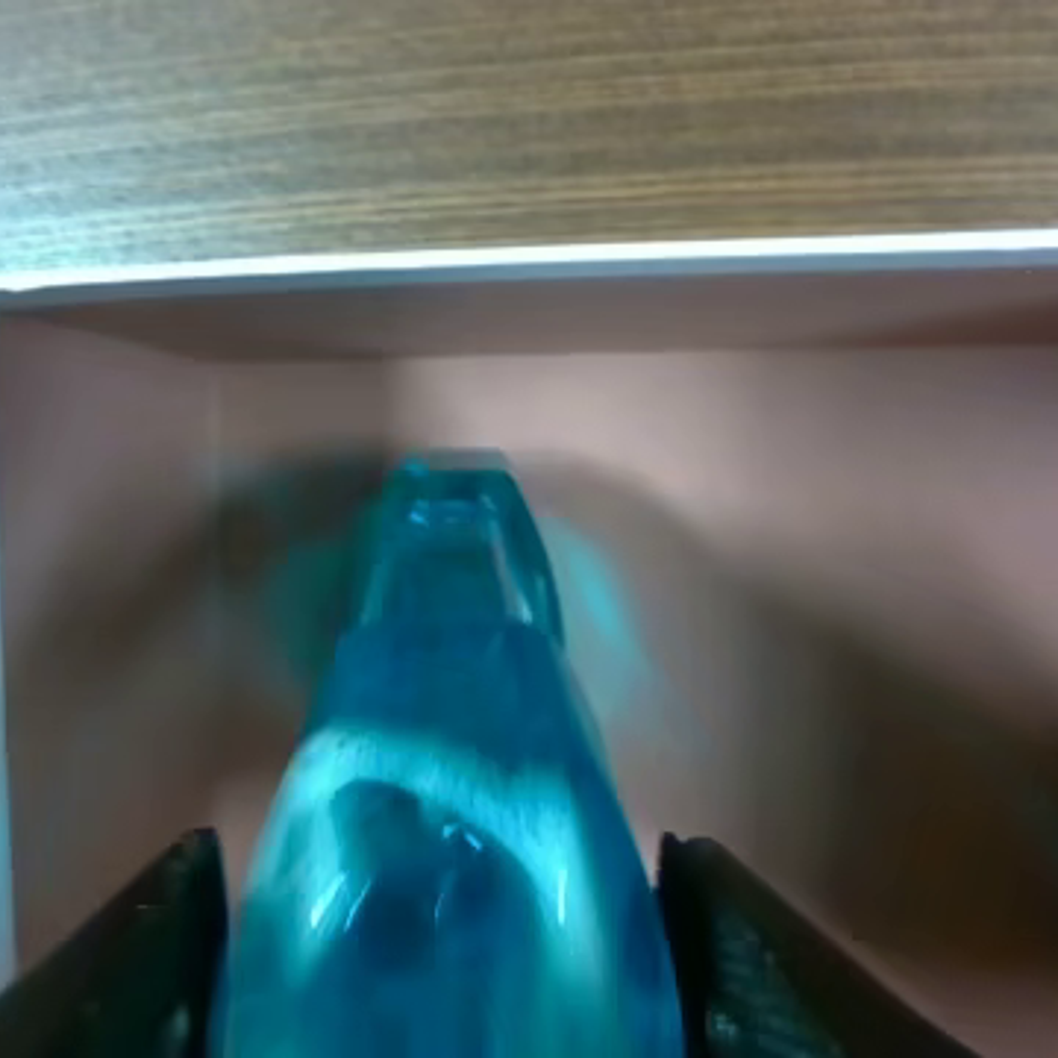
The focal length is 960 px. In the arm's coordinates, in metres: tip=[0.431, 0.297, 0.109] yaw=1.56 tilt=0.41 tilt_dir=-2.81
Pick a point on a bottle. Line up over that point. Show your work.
Bottle: pixel (448, 930)
Spot straight below the gripper: (465, 876)
Gap right in the image ~ 0.003 m
Gap up in the image ~ 0.009 m (measured parallel to the ground, though from here the point appears below the landing spot)
Image right, in the arm's axes = (cos(yaw), sin(yaw)) = (cos(1.56), sin(1.56)) = (0.011, 1.000)
Image up, in the arm's axes = (-sin(yaw), cos(yaw)) = (-1.000, 0.011)
Move = gap right * image right + gap up * image up = 0.003 * (0.011, 1.000) + 0.009 * (-1.000, 0.011) = (-0.009, 0.003) m
Target = tip + move = (0.431, 0.297) + (-0.009, 0.003) = (0.422, 0.300) m
Distance to move = sqrt((-0.009)**2 + 0.003**2) = 0.009 m
Lined up already (within 0.02 m)? 0.009 < 0.02, so yes
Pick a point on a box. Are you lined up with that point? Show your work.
Box: pixel (968, 483)
Spot straight below the gripper: (465, 876)
Gap right in the image ~ 0.087 m
Gap up in the image ~ 0.041 m
Image right, in the arm's axes = (cos(yaw), sin(yaw)) = (cos(1.56), sin(1.56)) = (0.011, 1.000)
Image up, in the arm's axes = (-sin(yaw), cos(yaw)) = (-1.000, 0.011)
Move = gap right * image right + gap up * image up = 0.087 * (0.011, 1.000) + 0.041 * (-1.000, 0.011) = (-0.040, 0.087) m
Target = tip + move = (0.431, 0.297) + (-0.040, 0.087) = (0.391, 0.384) m
Distance to move = sqrt((-0.040)**2 + 0.087**2) = 0.096 m
Lined up (within 0.02 m)? 0.096 >= 0.02, so no
